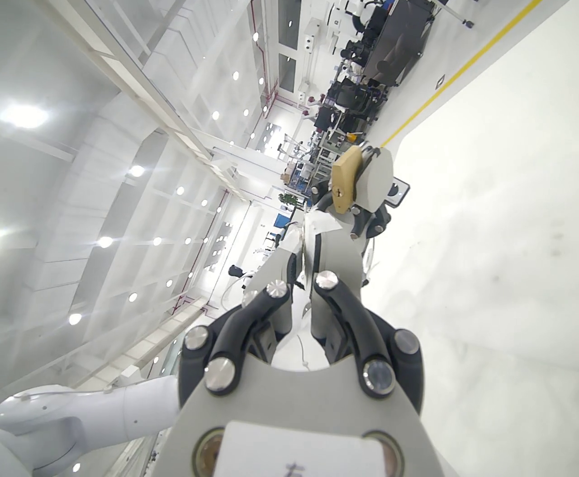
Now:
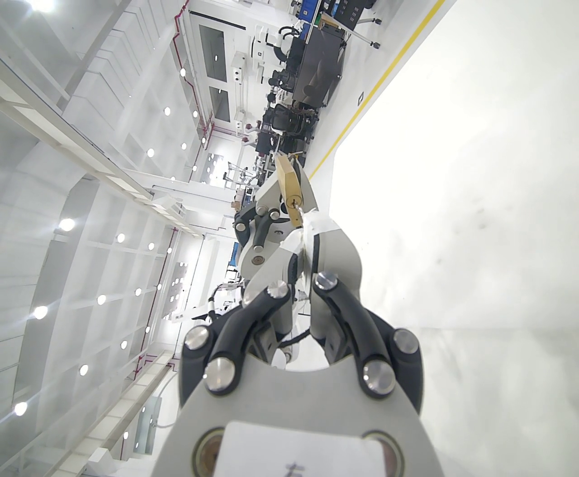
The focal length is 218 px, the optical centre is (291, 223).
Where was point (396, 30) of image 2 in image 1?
[495, 10]
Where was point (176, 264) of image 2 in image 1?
[223, 223]
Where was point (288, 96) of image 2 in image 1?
[358, 70]
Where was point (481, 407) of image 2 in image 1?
[499, 428]
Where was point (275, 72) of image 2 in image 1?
[349, 43]
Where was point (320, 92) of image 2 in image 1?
[394, 69]
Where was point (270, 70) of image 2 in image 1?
[345, 40]
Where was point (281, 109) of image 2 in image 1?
[348, 84]
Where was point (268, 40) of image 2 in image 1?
[347, 8]
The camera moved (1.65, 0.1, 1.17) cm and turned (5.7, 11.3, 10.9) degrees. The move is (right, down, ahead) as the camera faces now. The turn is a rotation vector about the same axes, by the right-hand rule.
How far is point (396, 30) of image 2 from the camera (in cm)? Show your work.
Same point in image 1: (495, 10)
Lens distortion: too large to triangulate
Depth: about 182.5 cm
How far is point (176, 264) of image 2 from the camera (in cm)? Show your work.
Same point in image 1: (223, 223)
Lens distortion: small
Corrected for the turn = (223, 223) rotated by (-5.7, -11.3, -10.9) degrees = (175, 264)
Parallax in x = 175 - 176 = -1 px, too small to triangulate
Depth: about 594.1 cm
